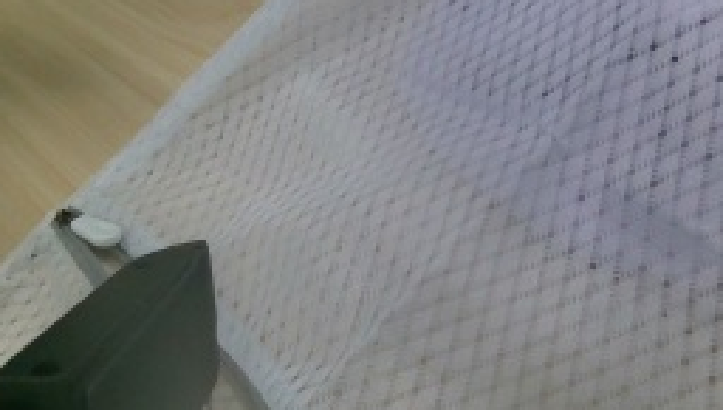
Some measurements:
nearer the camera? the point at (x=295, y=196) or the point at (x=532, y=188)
The point at (x=532, y=188).

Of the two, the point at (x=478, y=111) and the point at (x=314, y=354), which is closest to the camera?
The point at (x=314, y=354).

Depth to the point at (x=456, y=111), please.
0.205 metres.

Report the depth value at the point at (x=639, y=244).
0.161 metres.

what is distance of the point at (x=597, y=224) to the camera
0.168 metres.

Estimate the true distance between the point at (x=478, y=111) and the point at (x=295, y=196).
0.067 metres.

